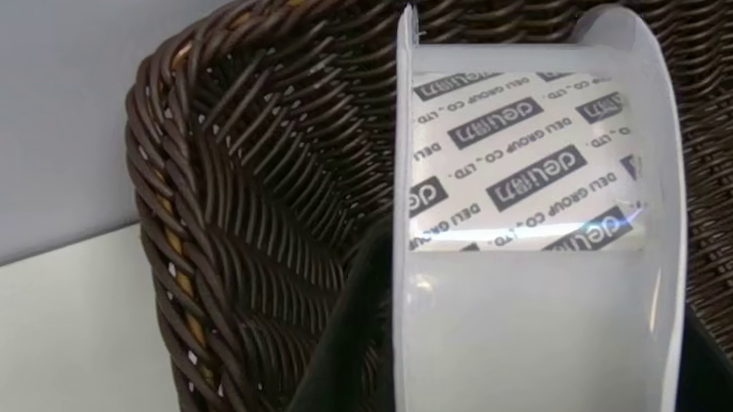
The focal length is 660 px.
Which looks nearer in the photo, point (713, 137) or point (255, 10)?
point (255, 10)

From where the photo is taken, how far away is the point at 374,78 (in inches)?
8.52

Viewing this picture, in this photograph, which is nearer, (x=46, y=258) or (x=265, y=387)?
(x=265, y=387)

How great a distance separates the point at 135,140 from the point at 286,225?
5.5 cm

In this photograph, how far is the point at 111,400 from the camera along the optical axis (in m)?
0.264

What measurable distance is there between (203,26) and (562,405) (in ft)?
0.492

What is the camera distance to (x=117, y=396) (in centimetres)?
26.4

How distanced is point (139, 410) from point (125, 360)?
0.87 inches

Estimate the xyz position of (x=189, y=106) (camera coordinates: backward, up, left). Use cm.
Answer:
(-18.2, 2.6, 4.6)

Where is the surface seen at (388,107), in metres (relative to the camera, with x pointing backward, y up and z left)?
(-0.228, 0.033, -0.008)

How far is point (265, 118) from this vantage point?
0.204 m

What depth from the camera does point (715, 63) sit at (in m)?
0.257

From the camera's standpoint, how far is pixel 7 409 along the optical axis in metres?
0.270

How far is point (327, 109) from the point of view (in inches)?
8.64

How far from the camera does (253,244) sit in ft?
0.627

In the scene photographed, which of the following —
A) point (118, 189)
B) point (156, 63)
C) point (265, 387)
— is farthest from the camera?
point (118, 189)

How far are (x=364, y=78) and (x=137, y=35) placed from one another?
2.67 inches

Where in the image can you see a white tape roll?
[533,294]
